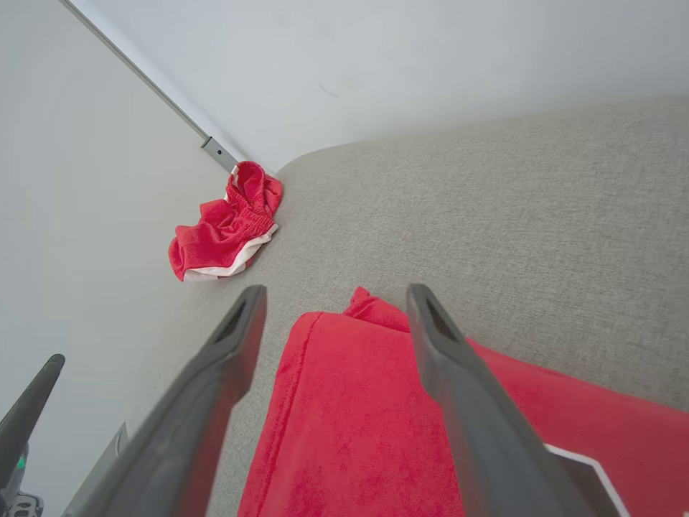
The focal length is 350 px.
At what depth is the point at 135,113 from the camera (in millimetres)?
856

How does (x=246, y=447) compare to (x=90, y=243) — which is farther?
(x=90, y=243)

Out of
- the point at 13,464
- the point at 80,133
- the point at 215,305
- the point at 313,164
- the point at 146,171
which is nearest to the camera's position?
the point at 13,464

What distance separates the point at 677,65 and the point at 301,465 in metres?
0.459

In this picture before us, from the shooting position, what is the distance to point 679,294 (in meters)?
0.151

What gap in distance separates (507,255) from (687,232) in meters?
0.083

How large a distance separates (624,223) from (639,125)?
9.1cm

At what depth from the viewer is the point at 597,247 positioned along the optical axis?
0.185m

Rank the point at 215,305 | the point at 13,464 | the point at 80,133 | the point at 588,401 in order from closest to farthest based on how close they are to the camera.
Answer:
the point at 588,401 < the point at 13,464 < the point at 215,305 < the point at 80,133

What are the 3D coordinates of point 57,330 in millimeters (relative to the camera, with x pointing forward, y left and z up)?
(817, 678, -170)

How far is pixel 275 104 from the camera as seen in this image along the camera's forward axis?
0.724 metres

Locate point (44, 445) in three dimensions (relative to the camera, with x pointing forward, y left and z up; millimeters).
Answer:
(820, 722, -450)

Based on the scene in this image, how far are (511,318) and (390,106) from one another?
460 mm

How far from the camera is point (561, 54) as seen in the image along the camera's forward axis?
0.360 metres

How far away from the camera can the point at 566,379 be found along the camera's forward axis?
0.491 feet

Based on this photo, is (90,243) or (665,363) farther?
(90,243)

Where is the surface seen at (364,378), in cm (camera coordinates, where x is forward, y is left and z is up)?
(19.2, -1.1, -6.5)

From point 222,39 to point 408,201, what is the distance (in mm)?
561

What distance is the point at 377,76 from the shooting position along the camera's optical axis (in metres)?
0.521

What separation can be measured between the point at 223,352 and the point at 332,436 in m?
0.132

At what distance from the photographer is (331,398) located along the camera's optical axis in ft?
0.646

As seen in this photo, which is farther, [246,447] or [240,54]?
[240,54]

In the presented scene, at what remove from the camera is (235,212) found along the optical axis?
0.492 meters
